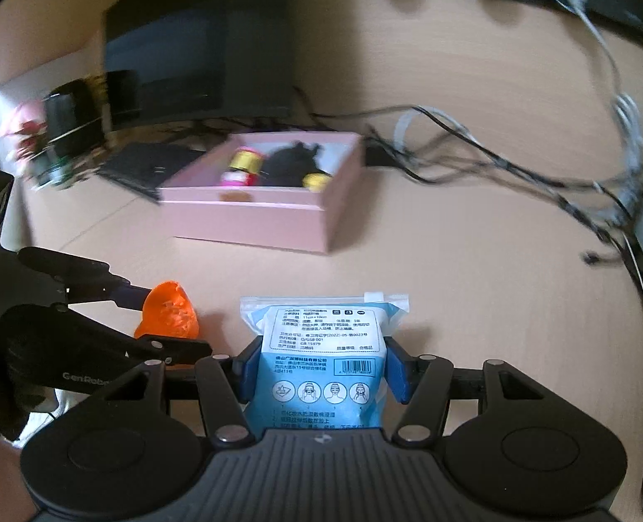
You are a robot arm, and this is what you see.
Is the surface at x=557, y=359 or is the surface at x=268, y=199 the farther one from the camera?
surface at x=268, y=199
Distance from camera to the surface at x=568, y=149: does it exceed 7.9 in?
yep
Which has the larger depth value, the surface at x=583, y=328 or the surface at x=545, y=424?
surface at x=583, y=328
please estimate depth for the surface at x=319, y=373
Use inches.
4.4
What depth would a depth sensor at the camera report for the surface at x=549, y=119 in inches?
12.7
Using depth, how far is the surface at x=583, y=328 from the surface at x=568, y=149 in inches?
11.3
